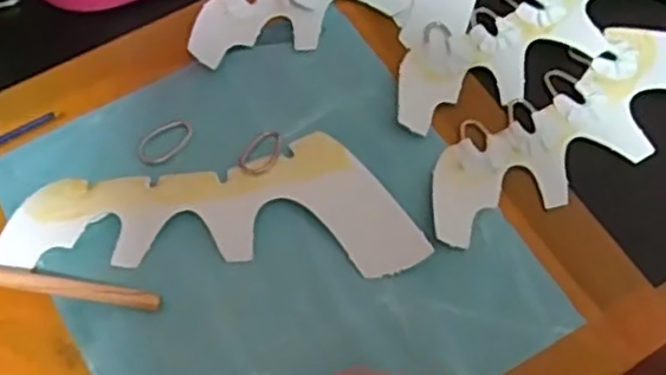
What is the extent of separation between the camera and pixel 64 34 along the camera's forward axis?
1.511ft

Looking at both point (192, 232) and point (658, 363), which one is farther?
point (658, 363)

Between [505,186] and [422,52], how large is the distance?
10.0cm

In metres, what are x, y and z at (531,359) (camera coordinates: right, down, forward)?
(0.101, 0.087, 0.374)

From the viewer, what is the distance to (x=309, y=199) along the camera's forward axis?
0.40m

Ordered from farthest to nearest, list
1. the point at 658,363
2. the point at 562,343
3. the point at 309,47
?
the point at 658,363 > the point at 309,47 > the point at 562,343

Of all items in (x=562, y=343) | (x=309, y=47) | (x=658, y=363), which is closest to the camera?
(x=562, y=343)

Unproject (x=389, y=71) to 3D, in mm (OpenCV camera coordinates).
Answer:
(34, -70, 441)

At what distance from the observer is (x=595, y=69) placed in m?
0.45

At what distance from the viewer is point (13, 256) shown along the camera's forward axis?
383 mm

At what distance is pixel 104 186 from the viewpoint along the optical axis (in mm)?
402

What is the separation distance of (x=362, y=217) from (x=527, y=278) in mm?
94

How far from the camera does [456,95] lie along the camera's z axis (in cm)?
43.5

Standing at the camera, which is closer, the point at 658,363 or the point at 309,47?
the point at 309,47

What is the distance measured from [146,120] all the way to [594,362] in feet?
0.92

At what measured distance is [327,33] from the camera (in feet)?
1.48

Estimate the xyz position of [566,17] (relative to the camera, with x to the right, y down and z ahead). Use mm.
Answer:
(145, -106, 457)

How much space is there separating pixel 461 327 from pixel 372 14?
205mm

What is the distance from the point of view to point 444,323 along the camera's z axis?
1.239 feet

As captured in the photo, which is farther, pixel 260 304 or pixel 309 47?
pixel 309 47

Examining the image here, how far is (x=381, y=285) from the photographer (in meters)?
0.39

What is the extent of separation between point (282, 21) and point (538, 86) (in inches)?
6.37

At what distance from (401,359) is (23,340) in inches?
7.62
